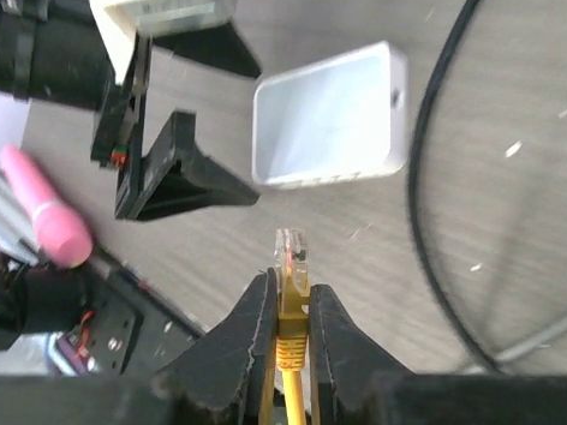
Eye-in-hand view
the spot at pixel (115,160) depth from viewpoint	0.29 m
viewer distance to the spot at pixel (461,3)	0.29 m
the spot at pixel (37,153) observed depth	0.63 m
